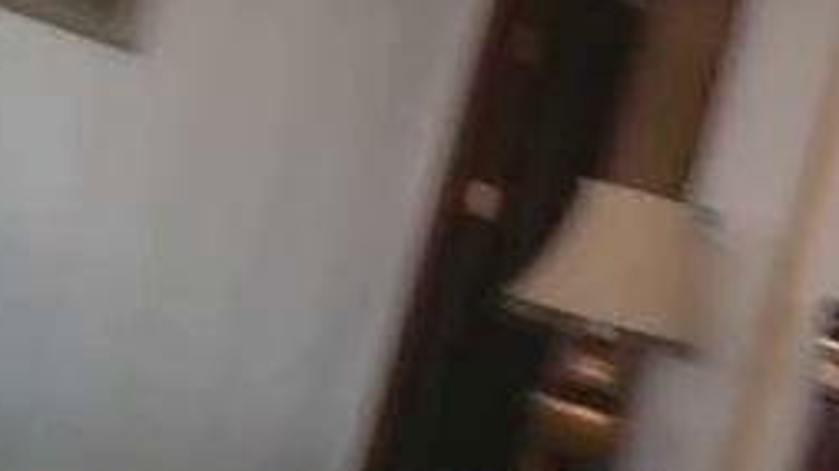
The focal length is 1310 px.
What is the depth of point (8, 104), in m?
3.305
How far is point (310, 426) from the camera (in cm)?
402.2
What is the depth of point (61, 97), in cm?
338.3
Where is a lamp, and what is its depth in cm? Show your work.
Location: (618, 273)
Edges: (528, 440), (668, 199)
Span in the image = sqrt((668 - 528)^2 + (440 - 199)^2) = 279 px
Real span: about 64.9 cm
Depth = focal length * real span / span in the image = 1310 * 64.9 / 279 = 304.7 cm
